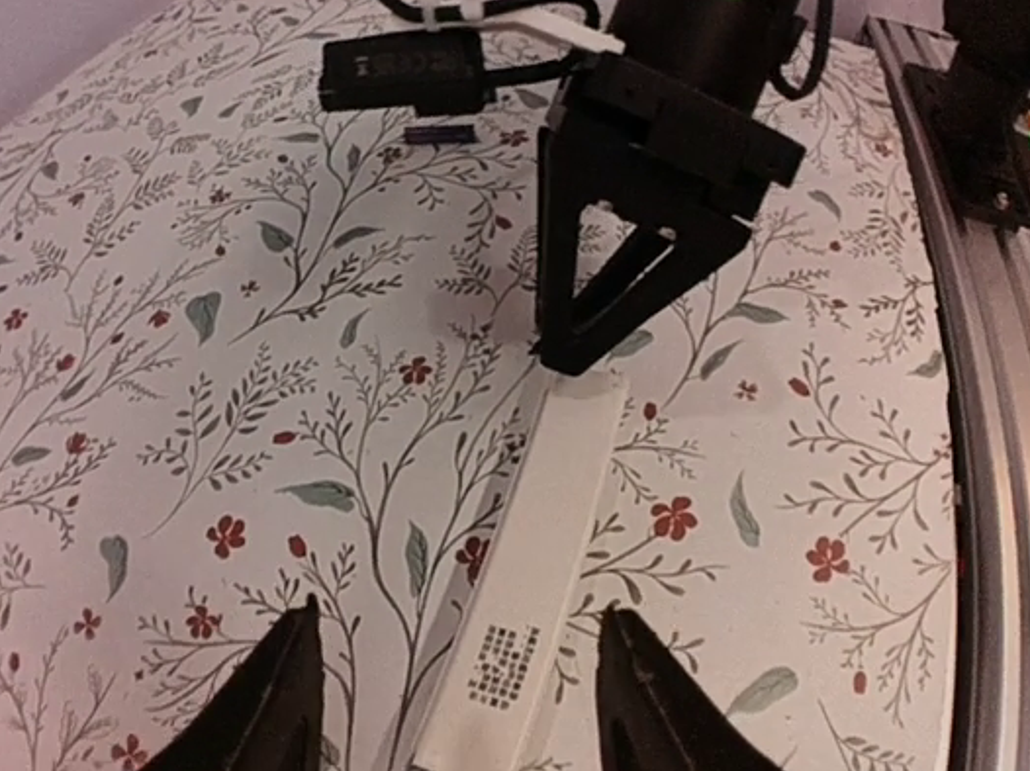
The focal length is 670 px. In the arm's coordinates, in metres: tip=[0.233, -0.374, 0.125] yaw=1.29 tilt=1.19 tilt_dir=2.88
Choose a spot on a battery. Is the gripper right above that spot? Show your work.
Battery: at (437, 134)
Where the gripper would land: (478, 717)
Offset right in the image ≈ -0.019 m
Offset up in the image ≈ 0.319 m
Image right, in the arm's axes = (cos(yaw), sin(yaw)) = (cos(1.29), sin(1.29)) = (0.277, 0.961)
Image up, in the arm's axes = (-sin(yaw), cos(yaw)) = (-0.961, 0.277)
Move = offset right × image right + offset up × image up = -0.019 × (0.277, 0.961) + 0.319 × (-0.961, 0.277) = (-0.312, 0.070) m
Target = tip + move = (0.233, -0.374) + (-0.312, 0.070) = (-0.079, -0.304) m
Length of the move = √((-0.312)² + 0.070²) = 0.320 m
Lined up (within 0.02 m)? 0.320 ≥ 0.02, so no
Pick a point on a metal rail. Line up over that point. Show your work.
Metal rail: at (991, 331)
Where the gripper would land: (478, 717)
Offset right in the image ≈ 0.272 m
Offset up in the image ≈ 0.149 m
Image right, in the arm's axes = (cos(yaw), sin(yaw)) = (cos(1.29), sin(1.29)) = (0.277, 0.961)
Image up, in the arm's axes = (-sin(yaw), cos(yaw)) = (-0.961, 0.277)
Move = offset right × image right + offset up × image up = 0.272 × (0.277, 0.961) + 0.149 × (-0.961, 0.277) = (-0.068, 0.303) m
Target = tip + move = (0.233, -0.374) + (-0.068, 0.303) = (0.165, -0.071) m
Length of the move = √((-0.068)² + 0.303²) = 0.311 m
Lined up to begin with (within 0.02 m)? 0.311 ≥ 0.02, so no
